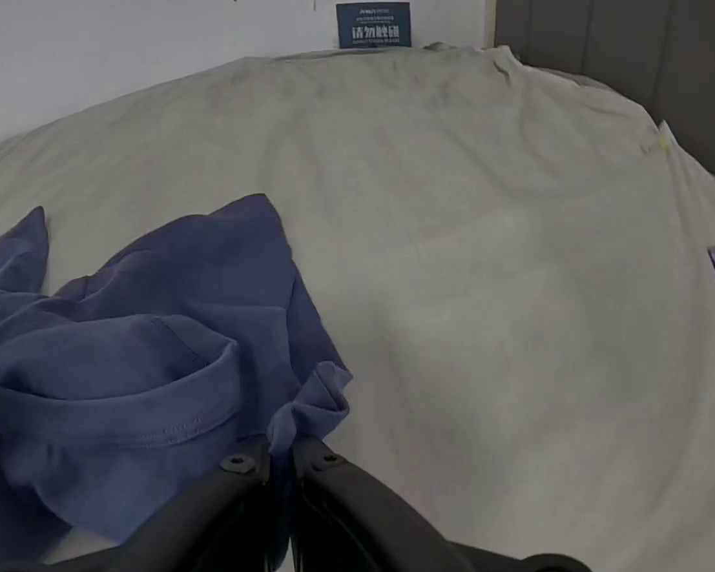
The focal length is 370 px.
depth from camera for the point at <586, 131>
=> Somewhere near 37.1 cm.
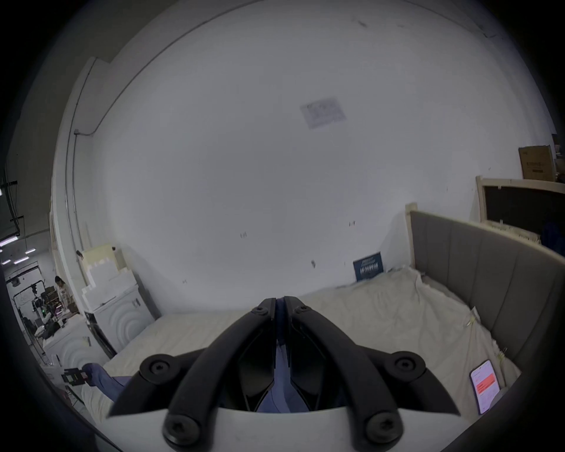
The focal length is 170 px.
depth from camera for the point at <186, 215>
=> Somewhere near 101.1 cm.
